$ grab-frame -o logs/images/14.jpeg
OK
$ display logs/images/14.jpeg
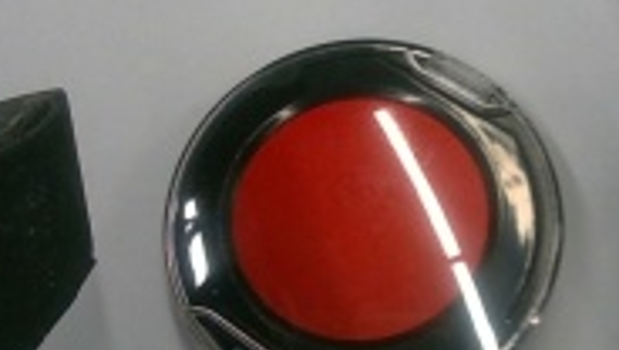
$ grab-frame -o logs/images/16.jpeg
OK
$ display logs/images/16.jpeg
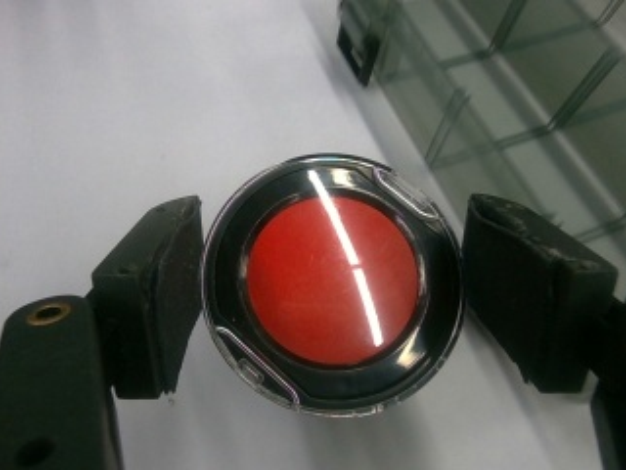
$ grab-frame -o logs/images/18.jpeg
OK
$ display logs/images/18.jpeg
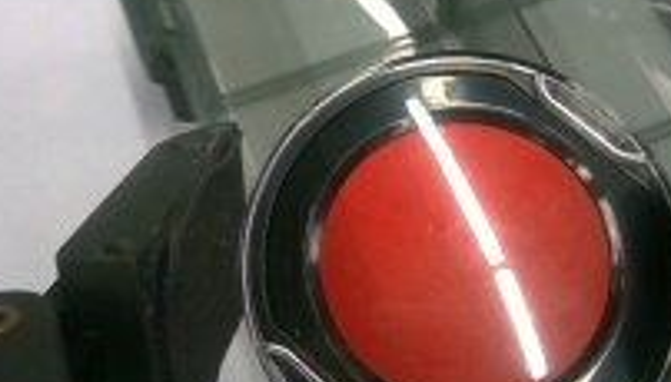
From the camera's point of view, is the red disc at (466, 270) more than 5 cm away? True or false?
true
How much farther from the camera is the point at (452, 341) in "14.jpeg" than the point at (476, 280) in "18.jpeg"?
2.0 cm
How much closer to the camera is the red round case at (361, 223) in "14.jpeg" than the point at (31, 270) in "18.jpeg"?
5.6 cm
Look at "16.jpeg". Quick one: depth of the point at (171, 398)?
13.0 cm
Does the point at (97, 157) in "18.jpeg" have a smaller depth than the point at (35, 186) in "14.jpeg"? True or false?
false
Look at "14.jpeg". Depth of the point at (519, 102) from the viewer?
12.7 cm
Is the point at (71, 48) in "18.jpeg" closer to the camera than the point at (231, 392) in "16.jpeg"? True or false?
false
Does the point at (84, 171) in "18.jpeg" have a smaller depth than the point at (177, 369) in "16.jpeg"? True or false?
false
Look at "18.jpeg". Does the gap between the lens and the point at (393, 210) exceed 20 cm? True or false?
false
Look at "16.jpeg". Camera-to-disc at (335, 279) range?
9.0 cm
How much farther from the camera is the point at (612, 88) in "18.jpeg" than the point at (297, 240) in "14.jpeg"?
6.3 cm
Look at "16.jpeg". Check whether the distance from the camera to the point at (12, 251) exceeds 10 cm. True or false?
true
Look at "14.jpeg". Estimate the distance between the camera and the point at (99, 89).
13.8 cm
